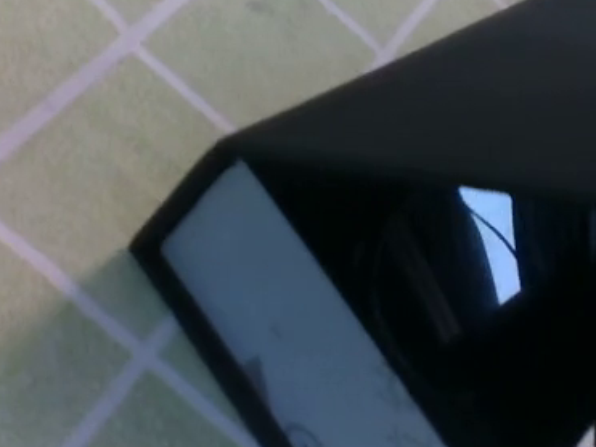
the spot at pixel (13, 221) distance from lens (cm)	16
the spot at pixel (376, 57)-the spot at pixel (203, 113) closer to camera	spot at pixel (203, 113)
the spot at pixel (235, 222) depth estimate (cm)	14
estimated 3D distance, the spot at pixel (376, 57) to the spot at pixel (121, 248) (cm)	8
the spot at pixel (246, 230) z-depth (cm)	14
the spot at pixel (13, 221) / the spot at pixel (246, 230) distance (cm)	4
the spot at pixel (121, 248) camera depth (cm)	16
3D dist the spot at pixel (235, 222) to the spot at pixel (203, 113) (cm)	5
